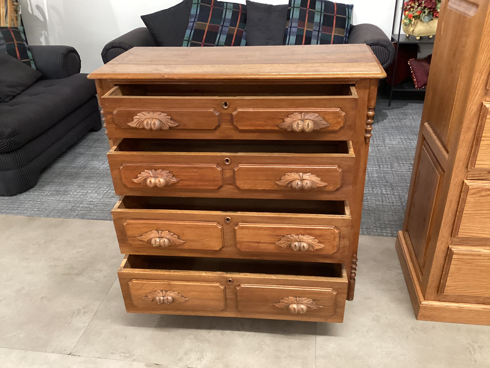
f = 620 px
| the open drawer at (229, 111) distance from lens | 2.4 meters |
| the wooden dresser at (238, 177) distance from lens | 2.4 meters |
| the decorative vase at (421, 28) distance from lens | 4.5 meters |
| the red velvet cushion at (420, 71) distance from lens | 4.7 meters |
